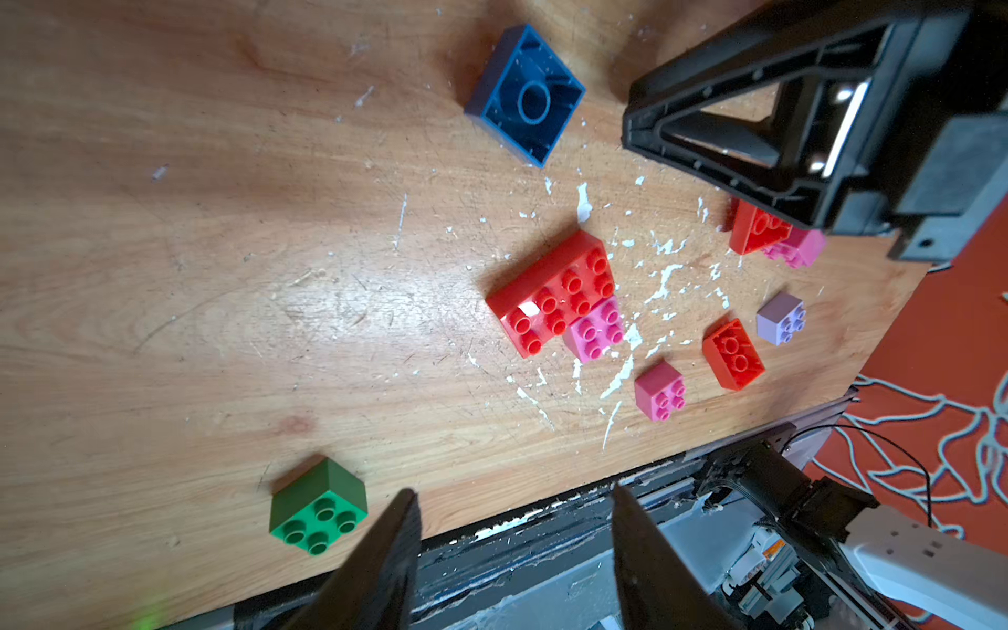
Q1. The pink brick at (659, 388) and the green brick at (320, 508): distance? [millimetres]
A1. Just about 228 millimetres.

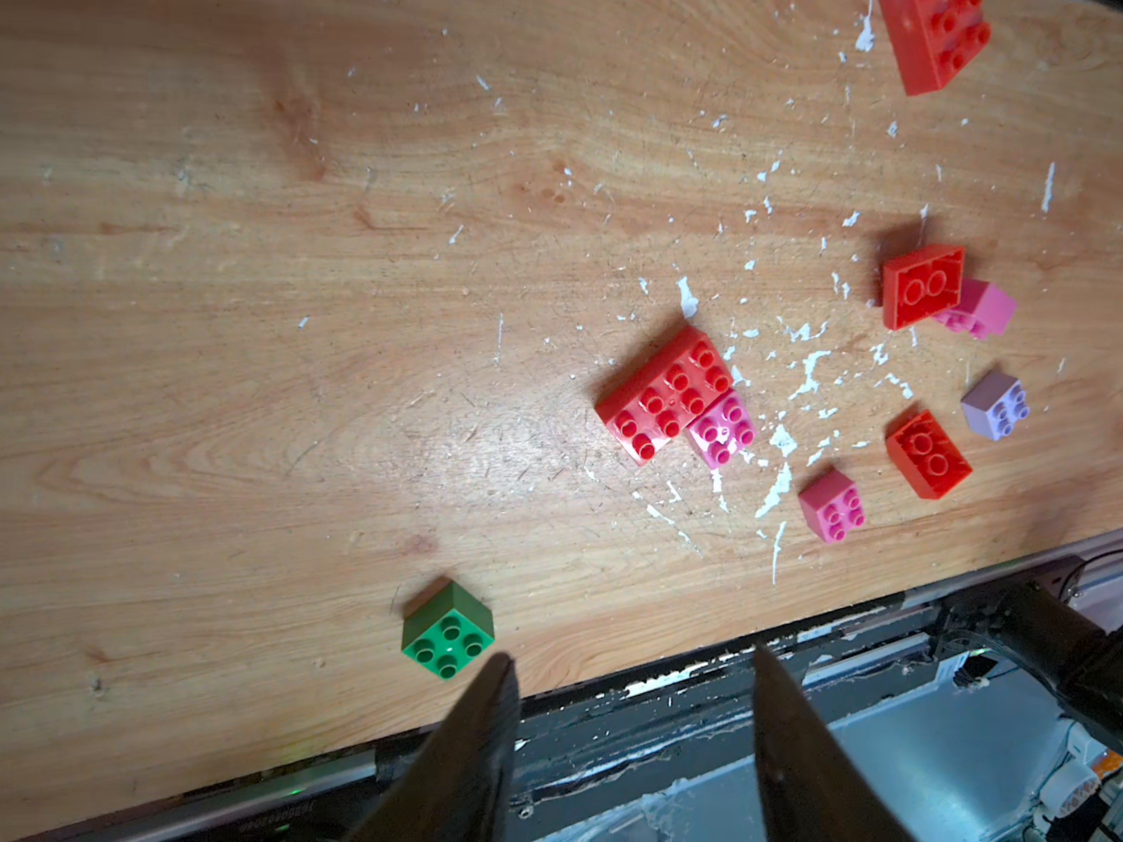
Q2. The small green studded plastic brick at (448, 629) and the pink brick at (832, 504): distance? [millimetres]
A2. Just about 230 millimetres.

